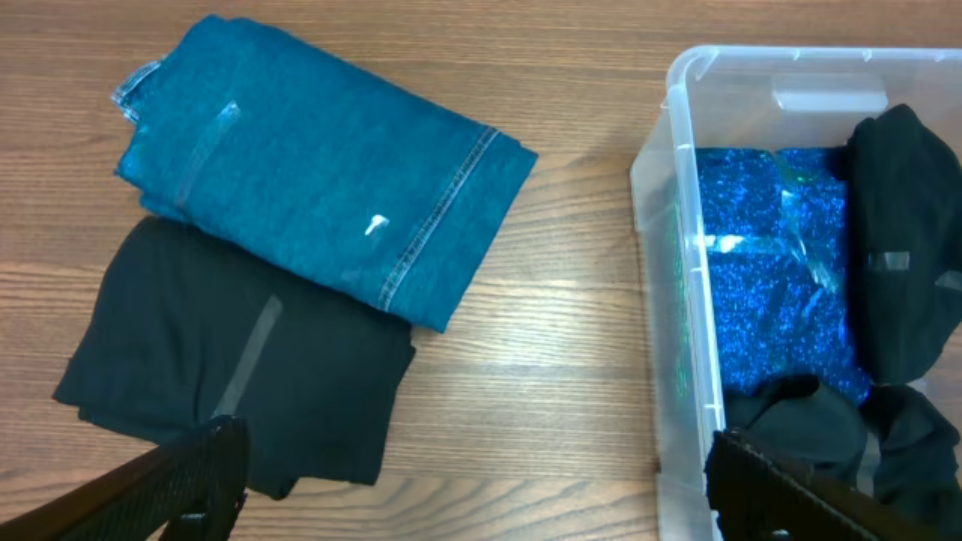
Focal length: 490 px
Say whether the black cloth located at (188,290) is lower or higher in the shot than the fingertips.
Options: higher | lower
higher
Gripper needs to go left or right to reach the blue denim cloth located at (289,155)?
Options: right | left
left
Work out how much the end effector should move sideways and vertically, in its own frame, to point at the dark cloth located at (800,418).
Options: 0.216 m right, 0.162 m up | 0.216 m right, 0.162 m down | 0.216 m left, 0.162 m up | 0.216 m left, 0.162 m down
0.216 m right, 0.162 m down
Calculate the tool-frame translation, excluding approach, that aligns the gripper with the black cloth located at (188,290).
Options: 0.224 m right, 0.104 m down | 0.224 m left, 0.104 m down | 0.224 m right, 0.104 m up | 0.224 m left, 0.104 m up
0.224 m left, 0.104 m down
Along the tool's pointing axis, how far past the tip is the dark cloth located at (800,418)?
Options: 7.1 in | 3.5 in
7.1 in
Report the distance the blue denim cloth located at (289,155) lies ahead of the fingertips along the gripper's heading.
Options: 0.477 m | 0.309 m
0.309 m
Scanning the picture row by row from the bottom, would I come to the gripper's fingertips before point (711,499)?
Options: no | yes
no
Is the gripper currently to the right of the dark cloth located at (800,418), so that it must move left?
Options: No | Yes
No
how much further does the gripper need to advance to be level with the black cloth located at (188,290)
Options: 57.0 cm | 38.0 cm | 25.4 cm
25.4 cm
